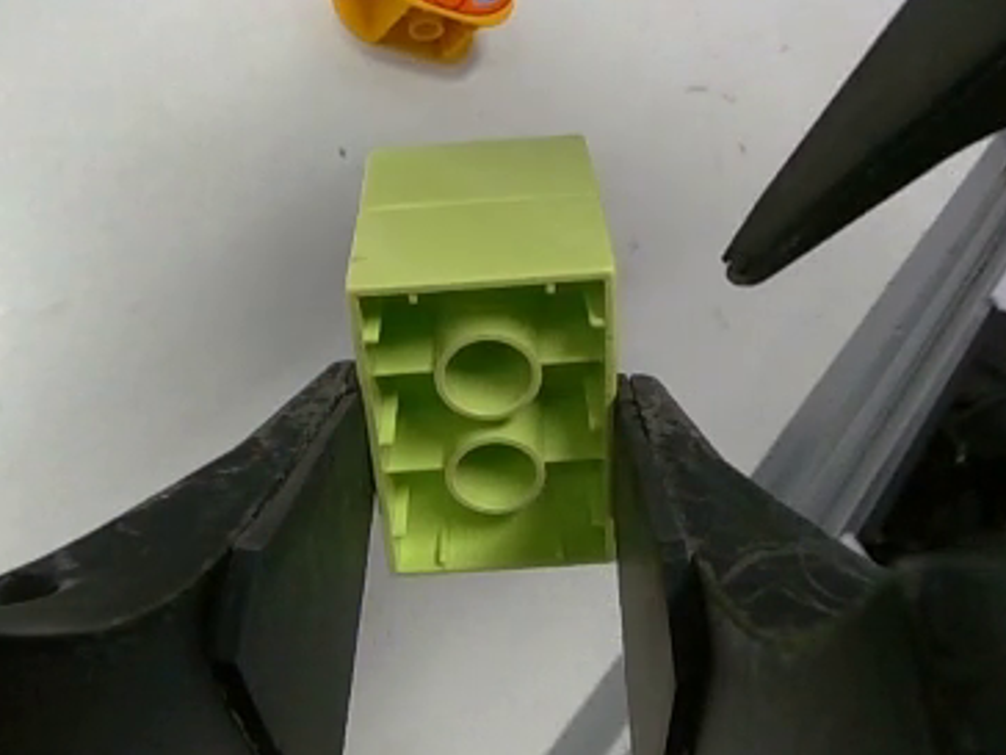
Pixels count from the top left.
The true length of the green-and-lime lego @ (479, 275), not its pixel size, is 5.9 centimeters.
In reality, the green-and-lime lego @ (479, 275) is 3.1 centimeters wide.
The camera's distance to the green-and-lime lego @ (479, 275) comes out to 12.7 centimeters.
